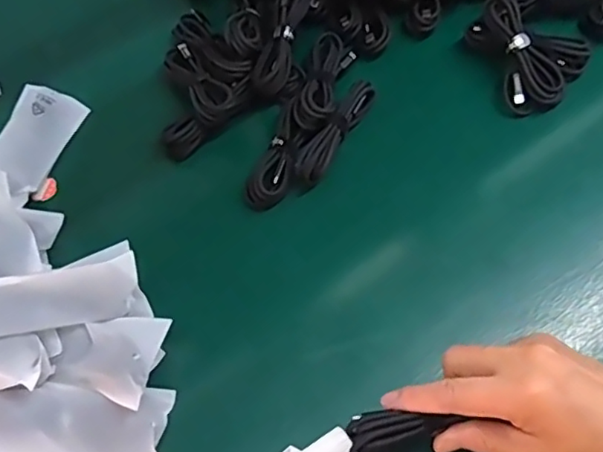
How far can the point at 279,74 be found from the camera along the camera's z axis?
52.0 cm

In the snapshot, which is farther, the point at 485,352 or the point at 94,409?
the point at 94,409

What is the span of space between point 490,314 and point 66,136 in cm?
39.6

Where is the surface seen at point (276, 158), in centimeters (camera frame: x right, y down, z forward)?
(-2.1, -5.6, 49.2)

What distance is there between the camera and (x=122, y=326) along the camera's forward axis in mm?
403

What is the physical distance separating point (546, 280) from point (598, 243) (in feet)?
0.182

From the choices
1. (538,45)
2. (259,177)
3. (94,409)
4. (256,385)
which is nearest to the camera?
(94,409)

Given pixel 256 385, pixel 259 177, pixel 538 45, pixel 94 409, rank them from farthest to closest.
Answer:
pixel 538 45
pixel 259 177
pixel 256 385
pixel 94 409

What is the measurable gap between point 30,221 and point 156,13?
0.278m

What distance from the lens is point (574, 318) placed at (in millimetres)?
422

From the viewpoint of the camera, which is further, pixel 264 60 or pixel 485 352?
pixel 264 60

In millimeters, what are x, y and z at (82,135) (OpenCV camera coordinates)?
(-201, -82, 534)

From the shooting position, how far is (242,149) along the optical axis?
21.42 inches

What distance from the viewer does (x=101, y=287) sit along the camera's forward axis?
400 mm

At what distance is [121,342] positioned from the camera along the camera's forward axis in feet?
1.288

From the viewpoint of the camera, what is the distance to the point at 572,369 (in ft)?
1.028

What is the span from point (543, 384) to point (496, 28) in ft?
1.134

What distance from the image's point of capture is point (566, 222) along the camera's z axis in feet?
1.528

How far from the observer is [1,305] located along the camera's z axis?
15.08 inches

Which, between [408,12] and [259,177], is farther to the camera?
[408,12]

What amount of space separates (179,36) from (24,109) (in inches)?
6.32

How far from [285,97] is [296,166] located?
8.4 cm

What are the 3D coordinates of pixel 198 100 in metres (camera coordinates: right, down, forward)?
(-0.090, -0.109, 0.513)
